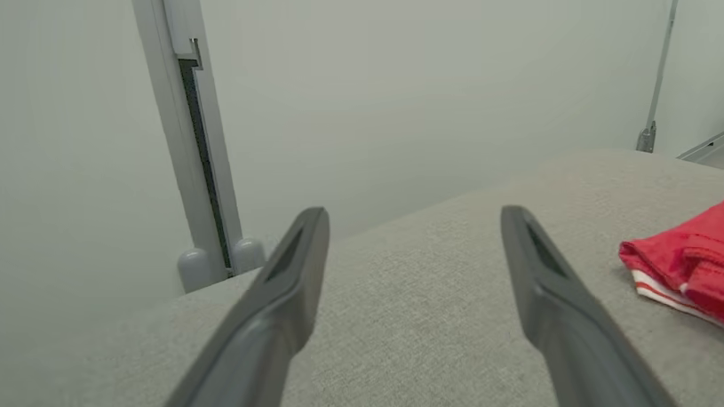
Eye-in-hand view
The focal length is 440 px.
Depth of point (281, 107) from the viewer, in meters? About 0.591 meters
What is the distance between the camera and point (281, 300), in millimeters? About 79 millimeters
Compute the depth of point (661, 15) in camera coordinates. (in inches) About 35.6 inches
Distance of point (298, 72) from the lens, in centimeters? About 58.4 centimeters
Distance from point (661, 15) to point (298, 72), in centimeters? About 87.8 centimeters
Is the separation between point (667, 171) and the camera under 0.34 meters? No
